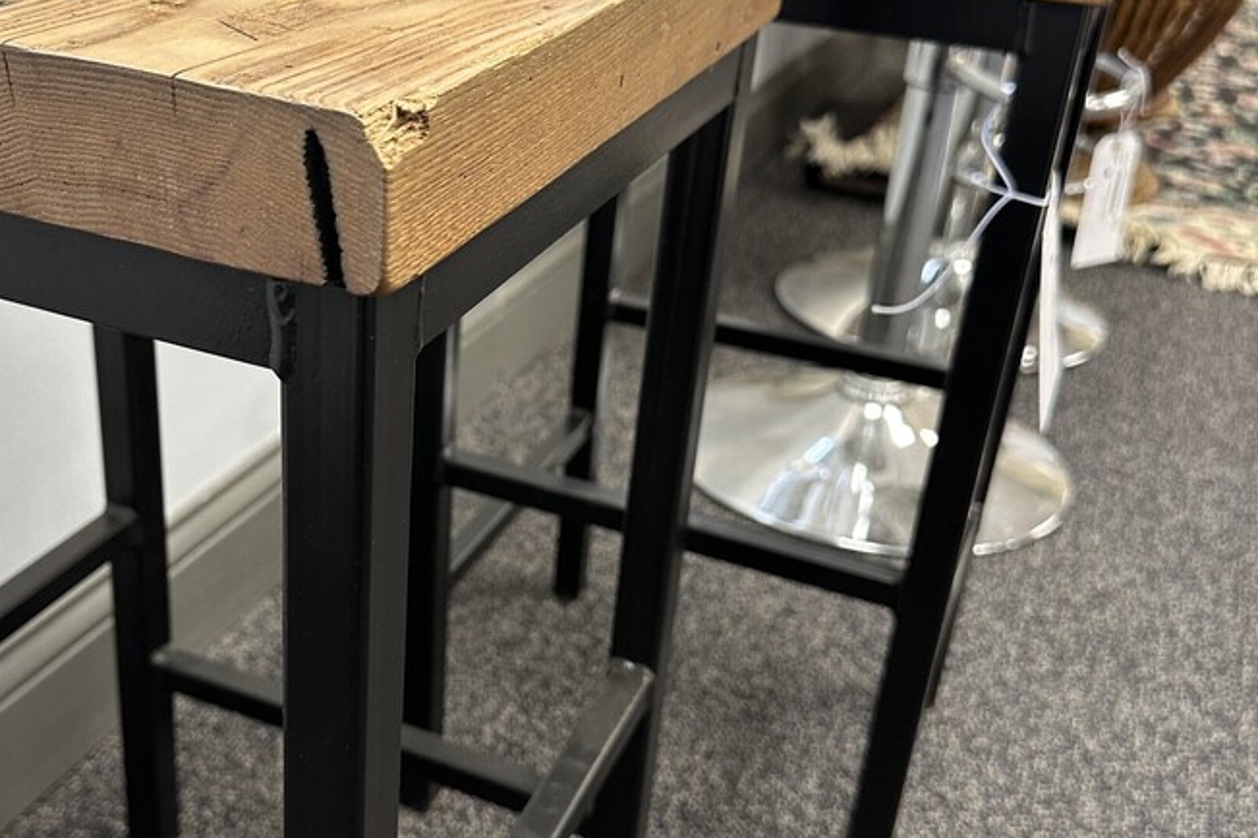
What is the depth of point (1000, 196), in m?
0.795
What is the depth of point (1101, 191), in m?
1.017
